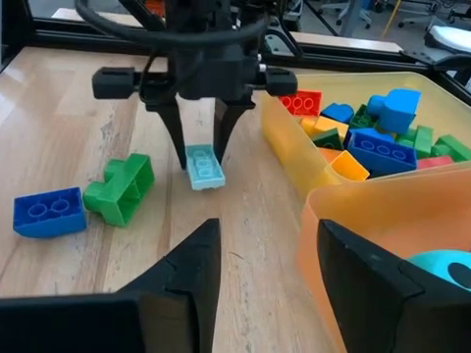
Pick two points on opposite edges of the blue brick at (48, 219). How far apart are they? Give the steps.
Actual span ≈ 3.6 cm
Edge pixels: (44, 193), (51, 237)
Span in pixels = √((51 - 44)² + (237 - 193)²) = 45 px
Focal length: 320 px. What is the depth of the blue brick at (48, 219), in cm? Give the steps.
Distance = focal length × actual span / span in pixels = 320 × 3.6 / 45 = 25.6 cm
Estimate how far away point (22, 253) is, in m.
0.241
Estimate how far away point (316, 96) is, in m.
0.392
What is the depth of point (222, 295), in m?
0.240
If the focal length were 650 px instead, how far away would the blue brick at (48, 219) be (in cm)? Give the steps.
Distance = focal length × actual span / span in pixels = 650 × 3.6 / 45 = 52.0 cm
